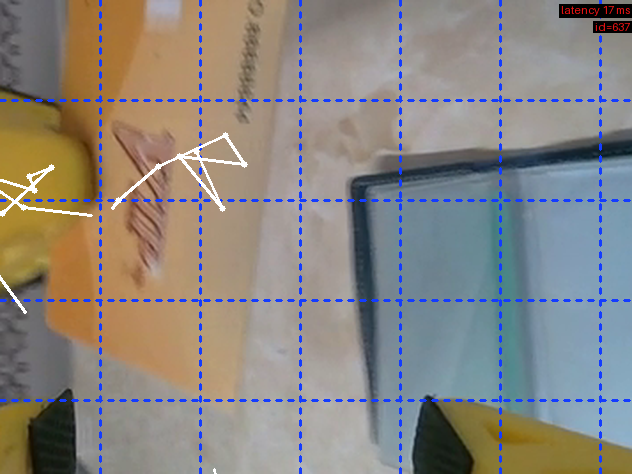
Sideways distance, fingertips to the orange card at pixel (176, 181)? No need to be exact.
13 millimetres to the left

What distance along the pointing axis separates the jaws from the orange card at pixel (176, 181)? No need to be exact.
54 millimetres

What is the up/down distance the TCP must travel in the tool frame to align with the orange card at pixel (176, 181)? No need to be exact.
11 millimetres up

